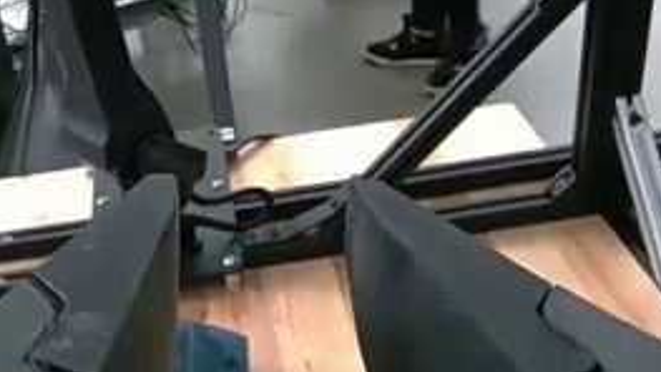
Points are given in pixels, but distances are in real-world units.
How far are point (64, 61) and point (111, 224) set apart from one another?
48.5cm

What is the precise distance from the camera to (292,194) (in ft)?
2.43

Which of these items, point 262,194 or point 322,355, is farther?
point 262,194

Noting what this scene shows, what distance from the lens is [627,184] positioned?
709 mm

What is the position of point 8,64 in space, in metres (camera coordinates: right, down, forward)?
(-0.914, -0.341, 2.188)

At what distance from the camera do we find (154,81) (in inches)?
99.68

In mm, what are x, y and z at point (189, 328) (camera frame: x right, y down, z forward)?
(-95, 94, 549)

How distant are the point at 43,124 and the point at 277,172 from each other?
1.66 metres

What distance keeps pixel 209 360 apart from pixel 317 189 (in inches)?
9.66

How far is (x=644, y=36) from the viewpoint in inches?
25.17

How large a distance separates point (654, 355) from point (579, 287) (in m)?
0.62

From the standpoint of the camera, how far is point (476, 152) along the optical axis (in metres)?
0.81

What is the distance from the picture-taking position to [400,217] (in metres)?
0.09

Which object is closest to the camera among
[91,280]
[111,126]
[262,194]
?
[91,280]

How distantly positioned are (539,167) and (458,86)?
0.14m

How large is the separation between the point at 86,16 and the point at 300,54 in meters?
2.29

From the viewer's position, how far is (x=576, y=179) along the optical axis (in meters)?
0.71

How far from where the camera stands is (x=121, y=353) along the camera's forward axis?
0.222 ft

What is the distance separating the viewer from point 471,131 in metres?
0.83

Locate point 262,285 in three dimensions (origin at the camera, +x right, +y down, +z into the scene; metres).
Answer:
(-0.058, 0.080, 0.680)

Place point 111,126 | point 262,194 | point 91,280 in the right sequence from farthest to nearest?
point 262,194, point 111,126, point 91,280

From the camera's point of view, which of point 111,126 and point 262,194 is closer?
point 111,126

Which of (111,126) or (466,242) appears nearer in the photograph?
(466,242)
